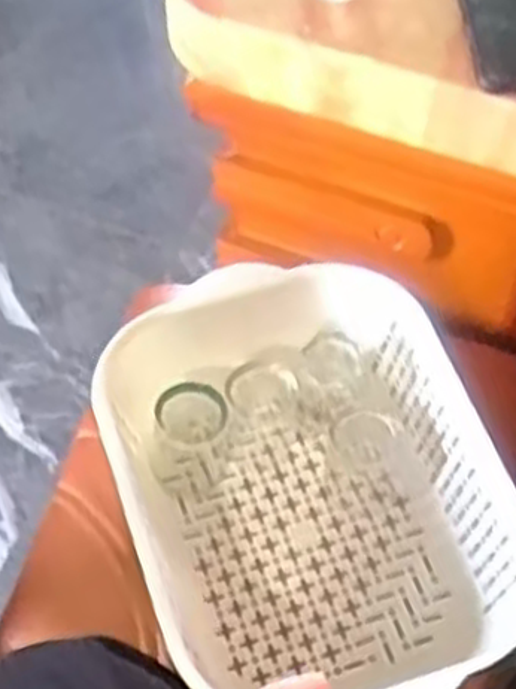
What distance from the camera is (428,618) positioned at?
67.4 cm

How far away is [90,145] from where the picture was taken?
4.632 ft

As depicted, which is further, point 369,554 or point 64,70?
point 64,70

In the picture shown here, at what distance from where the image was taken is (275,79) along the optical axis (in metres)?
0.680

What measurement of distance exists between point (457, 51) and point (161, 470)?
33.0 centimetres

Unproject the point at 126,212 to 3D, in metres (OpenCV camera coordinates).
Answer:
(-0.166, -0.165, 1.353)

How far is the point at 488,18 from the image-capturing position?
0.651 metres

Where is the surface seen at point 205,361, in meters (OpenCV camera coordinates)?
(-0.036, 0.012, 0.722)

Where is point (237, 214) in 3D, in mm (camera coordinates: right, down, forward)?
(-16, -105, 874)

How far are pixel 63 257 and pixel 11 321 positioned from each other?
110 millimetres

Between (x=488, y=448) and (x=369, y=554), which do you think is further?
(x=369, y=554)

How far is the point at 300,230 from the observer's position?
0.848m

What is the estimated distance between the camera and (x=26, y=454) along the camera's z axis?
3.734 ft

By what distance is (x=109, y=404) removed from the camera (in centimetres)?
66.2

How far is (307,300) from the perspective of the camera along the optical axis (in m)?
0.717

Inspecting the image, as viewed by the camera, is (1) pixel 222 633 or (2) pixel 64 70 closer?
(1) pixel 222 633

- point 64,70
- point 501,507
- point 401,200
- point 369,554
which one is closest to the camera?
point 501,507

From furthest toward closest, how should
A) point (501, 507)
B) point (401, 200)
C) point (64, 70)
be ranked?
point (64, 70)
point (401, 200)
point (501, 507)

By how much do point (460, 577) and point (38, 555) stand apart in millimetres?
283

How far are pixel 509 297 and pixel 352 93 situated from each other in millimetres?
222

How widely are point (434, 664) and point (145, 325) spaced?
0.939 feet

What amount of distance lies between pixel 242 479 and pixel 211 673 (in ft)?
0.450

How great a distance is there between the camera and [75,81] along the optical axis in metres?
1.477
